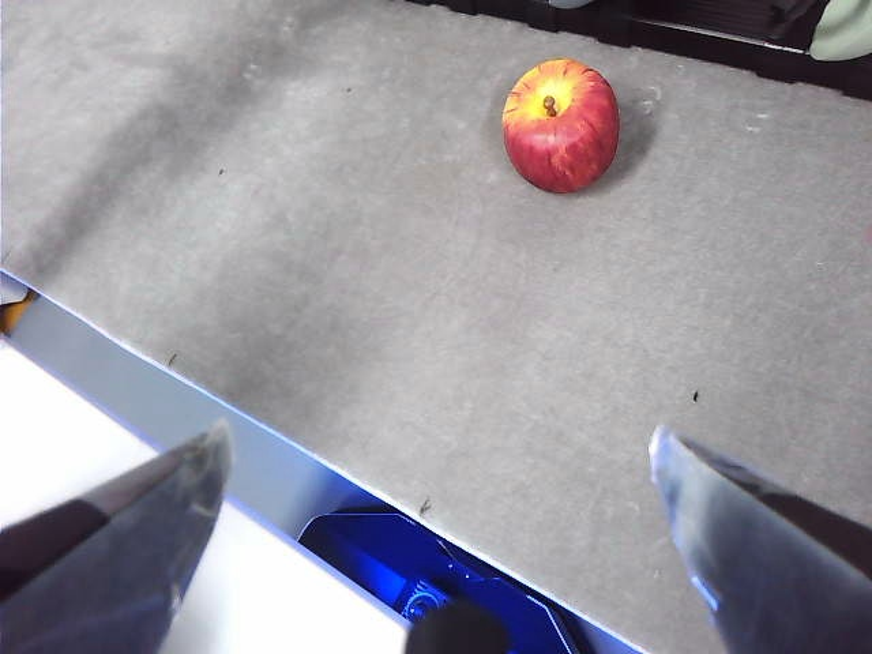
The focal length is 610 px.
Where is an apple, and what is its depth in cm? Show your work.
Pixel: (562, 124)
Edges: (560, 59), (560, 192)
Size in the image = 192 - 59 = 133 px
Actual size ≈ 7.6 cm
Depth = focal length × actual size / size in the image = 610 × 7.6 / 133 = 34.9 cm
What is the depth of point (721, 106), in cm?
39.4
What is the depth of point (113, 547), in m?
0.090
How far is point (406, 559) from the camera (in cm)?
99.2
